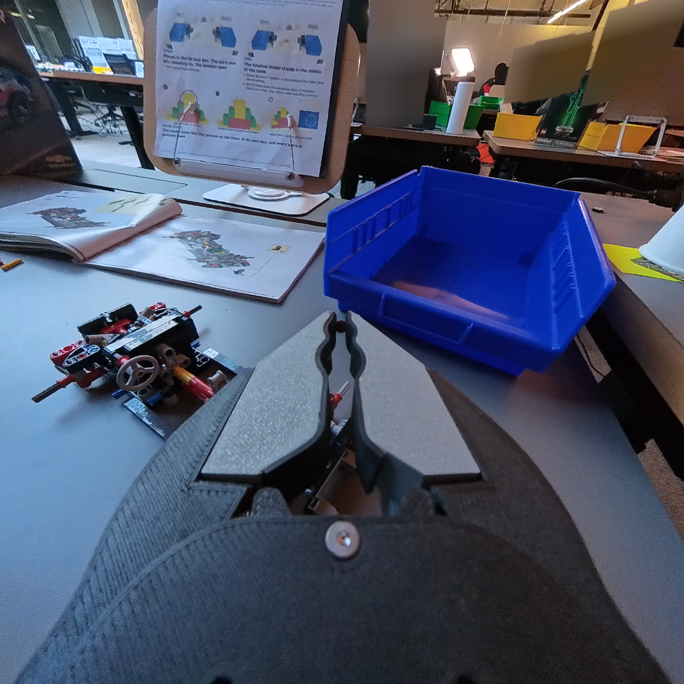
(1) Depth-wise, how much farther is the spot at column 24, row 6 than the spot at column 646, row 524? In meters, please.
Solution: 4.449m
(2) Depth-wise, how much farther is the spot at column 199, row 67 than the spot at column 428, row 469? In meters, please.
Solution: 0.381m
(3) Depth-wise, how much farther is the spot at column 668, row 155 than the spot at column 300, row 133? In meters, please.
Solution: 0.858m
